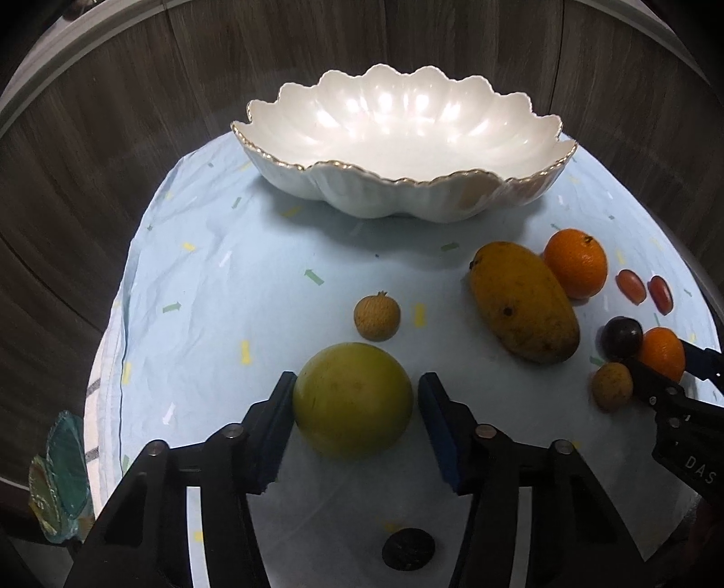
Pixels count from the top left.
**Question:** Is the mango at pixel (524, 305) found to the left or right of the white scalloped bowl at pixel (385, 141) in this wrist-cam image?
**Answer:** Right.

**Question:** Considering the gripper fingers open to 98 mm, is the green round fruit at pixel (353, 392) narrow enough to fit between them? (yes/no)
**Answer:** Yes.

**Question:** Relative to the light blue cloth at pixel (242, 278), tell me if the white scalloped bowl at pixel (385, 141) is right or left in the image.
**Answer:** Right.

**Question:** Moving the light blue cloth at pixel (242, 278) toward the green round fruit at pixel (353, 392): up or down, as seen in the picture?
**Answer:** Down.

